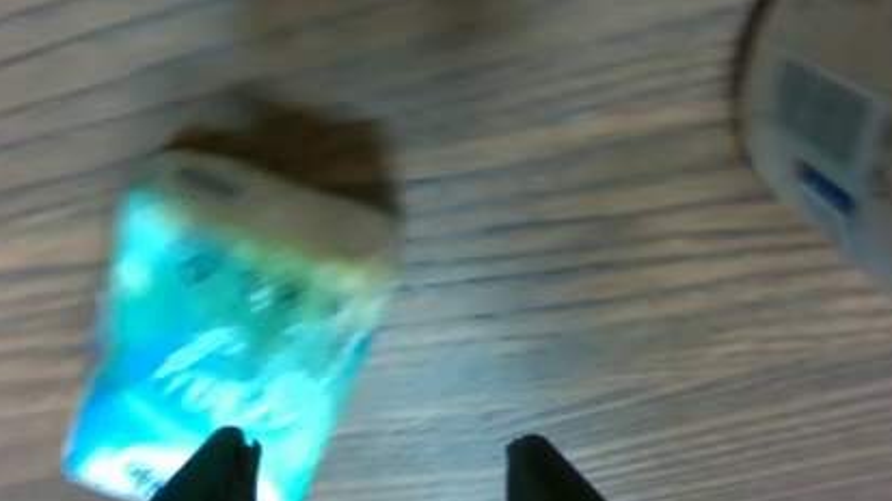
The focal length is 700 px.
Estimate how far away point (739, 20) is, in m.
0.135
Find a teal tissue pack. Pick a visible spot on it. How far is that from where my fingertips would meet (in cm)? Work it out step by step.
Where the fingertips would meet: pixel (398, 468), depth ≈ 9.5 cm
Teal tissue pack: pixel (255, 258), depth ≈ 12.8 cm
Ahead = object depth - fingertip depth = 12.8 - 9.5 = 3.3 cm
Right of the fingertips ≈ -2.6 cm
Down from the fingertips ≈ -2.6 cm
Distance = √(ahead² + right² + down²) = √(3.3² + (-2.6)² + (-2.6)²) = 4.9 cm
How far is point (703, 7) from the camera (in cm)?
13.4
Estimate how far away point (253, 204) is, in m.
0.132
